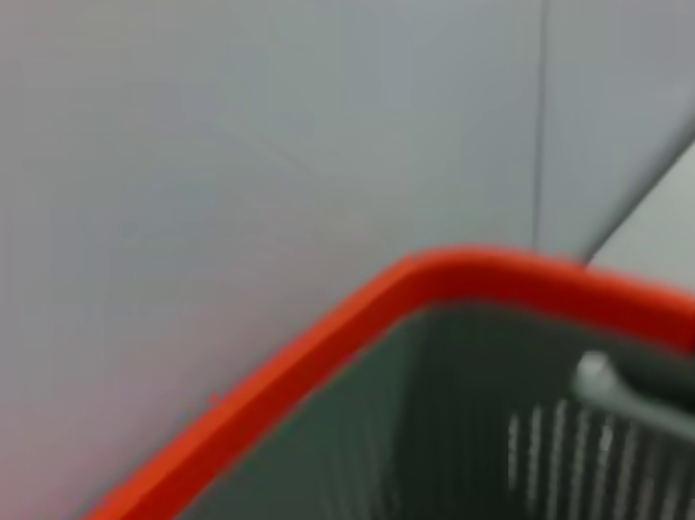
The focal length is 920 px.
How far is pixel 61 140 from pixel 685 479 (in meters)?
0.283

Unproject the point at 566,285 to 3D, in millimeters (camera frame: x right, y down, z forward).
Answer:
(86, 10, 369)

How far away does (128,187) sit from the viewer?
0.979 feet

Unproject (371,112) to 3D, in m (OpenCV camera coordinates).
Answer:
(0.010, -0.063, 0.399)

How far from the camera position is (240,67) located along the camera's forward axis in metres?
0.324

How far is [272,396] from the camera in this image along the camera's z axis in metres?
0.338

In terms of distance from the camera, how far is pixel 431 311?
1.297ft

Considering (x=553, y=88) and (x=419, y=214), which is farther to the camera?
(x=553, y=88)

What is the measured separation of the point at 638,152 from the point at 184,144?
46.2 cm

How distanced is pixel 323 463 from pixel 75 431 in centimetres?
11.0

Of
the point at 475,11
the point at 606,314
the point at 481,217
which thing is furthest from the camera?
the point at 481,217

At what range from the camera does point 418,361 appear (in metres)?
0.406

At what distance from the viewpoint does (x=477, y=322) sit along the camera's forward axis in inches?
15.62

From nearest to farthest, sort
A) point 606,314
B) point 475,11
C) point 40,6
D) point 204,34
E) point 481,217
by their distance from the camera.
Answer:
point 40,6 < point 204,34 < point 606,314 < point 475,11 < point 481,217

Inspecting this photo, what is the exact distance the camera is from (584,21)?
544 millimetres

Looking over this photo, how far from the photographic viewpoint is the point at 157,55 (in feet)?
0.955

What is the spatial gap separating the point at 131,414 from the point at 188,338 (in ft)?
0.116

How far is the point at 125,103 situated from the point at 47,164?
0.032 metres

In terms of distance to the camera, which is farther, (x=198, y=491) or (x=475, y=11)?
(x=475, y=11)

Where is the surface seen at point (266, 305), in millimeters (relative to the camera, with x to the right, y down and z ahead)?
(-34, 19, 381)

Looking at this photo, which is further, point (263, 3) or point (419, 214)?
point (419, 214)

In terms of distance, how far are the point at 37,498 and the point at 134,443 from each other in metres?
0.042

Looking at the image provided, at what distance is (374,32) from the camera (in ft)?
1.251
